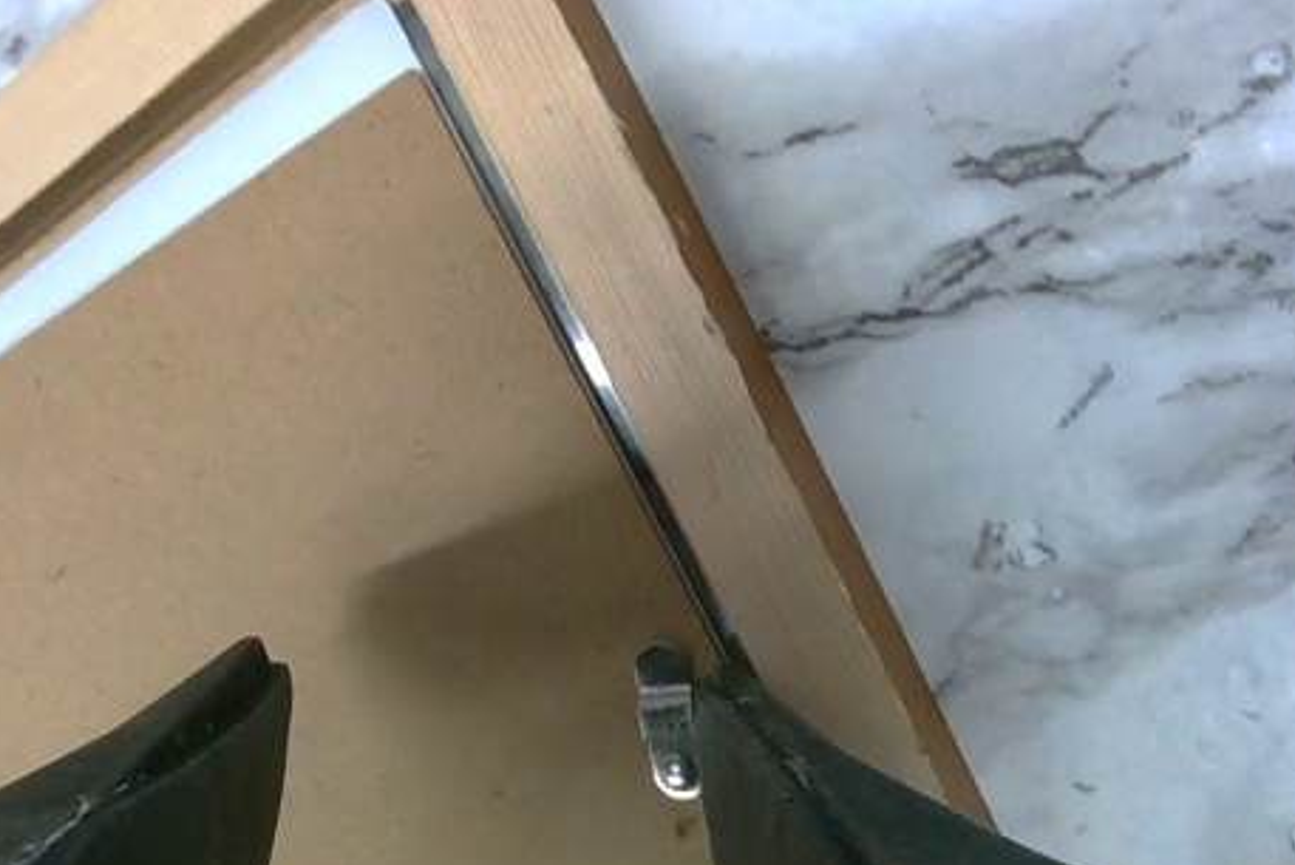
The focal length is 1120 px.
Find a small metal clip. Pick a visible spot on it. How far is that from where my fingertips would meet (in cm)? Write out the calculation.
Where the fingertips would meet: at (486, 695), depth ≈ 14.9 cm
Small metal clip: at (664, 667), depth ≈ 15.1 cm
Forward = object depth − fingertip depth = 15.1 − 14.9 = 0.2 cm
Right of the fingertips ≈ 2.4 cm
Down from the fingertips ≈ -0.4 cm
Distance = √(forward² + right² + down²) = √(0.2² + 2.4² + (-0.4)²) = 2.4 cm
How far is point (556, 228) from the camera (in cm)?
13.4
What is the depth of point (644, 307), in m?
0.132
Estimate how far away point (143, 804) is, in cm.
10.2
